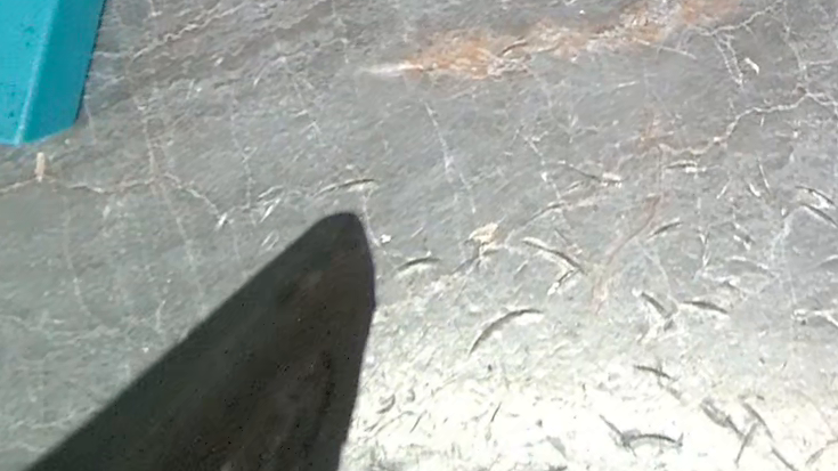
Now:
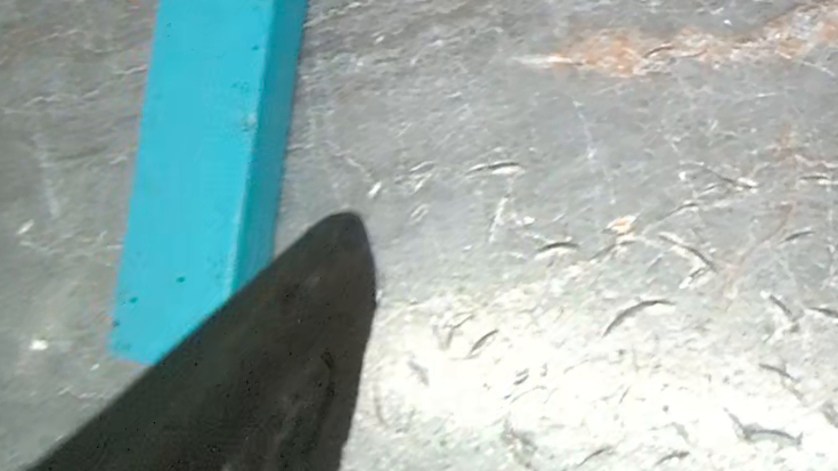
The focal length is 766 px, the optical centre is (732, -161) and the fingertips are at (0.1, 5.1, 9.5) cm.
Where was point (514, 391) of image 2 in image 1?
[380, 420]
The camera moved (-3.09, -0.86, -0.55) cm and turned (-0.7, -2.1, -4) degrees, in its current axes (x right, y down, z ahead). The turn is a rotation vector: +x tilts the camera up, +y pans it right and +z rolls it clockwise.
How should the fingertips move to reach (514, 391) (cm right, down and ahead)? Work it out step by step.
Same point in image 1: (380, 420)
Lens distortion: small
Without the rotation = (380, 420) rotated by (0.7, 2.1, 4) degrees = (378, 372)
Disparity in x = 378 - 514 = -136 px
Pixels from centre = 378 - 732 = -354 px
Depth = (focal length × move right - pixels from centre × move ahead) / disparity = (766 × (-3.09) - (-354) × (-0.55)) / (-136) = (-2366.94 - 194.7) / (-136) = -2561.64 / (-136) = 18.8 cm
Right of the camera ≈ -5.3 cm
Down from the camera ≈ 12.7 cm
From the fingertips = (right, down, depth) - fingertips = (-5.3, 12.7, 18.8) - (0.1, 5.1, 9.5) = (-5.4, 7.6, 9.3) cm
If I closed now, would that point be between the fingertips? no
